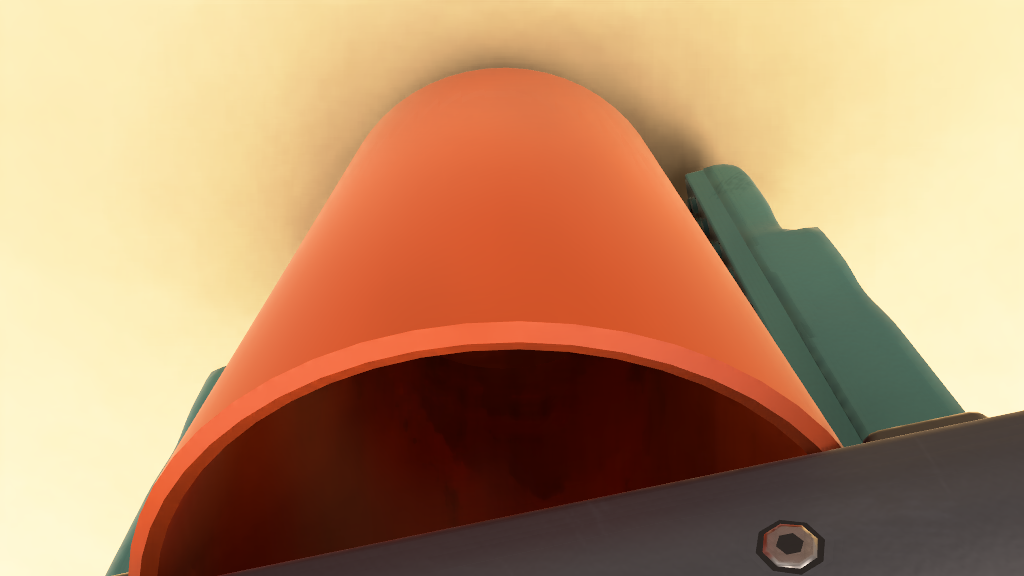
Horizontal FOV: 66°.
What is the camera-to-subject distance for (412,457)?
5.29 inches

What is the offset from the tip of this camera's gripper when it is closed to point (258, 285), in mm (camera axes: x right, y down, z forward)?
(-52, 4, 9)

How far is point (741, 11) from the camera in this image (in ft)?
0.444

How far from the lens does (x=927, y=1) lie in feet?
0.443

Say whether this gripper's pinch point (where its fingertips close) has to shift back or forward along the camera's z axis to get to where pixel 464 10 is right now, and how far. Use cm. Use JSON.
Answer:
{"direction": "back", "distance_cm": 1.8}

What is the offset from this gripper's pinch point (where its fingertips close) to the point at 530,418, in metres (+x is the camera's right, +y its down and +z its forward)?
(0.003, 0.029, -0.004)

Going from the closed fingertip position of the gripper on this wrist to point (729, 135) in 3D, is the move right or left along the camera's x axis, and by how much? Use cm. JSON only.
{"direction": "right", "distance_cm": 4.0}

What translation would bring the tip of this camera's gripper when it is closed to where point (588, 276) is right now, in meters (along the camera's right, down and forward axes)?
(0.006, 0.004, -0.086)

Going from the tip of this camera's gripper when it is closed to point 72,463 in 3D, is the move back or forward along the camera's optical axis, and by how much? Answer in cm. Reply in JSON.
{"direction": "forward", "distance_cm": 3.3}

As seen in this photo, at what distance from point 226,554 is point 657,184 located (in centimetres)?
7.0

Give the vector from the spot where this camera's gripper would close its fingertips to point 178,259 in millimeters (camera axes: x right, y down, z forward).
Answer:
(-68, -1, 6)

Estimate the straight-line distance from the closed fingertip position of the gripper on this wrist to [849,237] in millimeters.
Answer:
68

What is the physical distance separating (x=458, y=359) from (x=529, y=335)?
10.3 cm

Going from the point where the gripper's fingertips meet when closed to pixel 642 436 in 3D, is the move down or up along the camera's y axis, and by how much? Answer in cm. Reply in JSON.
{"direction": "down", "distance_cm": 2.9}

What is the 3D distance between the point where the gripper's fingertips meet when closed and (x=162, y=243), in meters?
0.070

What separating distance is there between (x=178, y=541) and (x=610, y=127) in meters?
0.080

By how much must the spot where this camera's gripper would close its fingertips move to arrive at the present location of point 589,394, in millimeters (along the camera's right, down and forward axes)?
(14, 25, -5)

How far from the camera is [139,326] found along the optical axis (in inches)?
6.55

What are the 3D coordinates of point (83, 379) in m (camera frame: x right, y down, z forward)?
(-0.095, 0.020, 0.173)

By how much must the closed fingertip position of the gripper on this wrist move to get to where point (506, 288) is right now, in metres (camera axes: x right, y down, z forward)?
(-0.001, 0.005, -0.090)
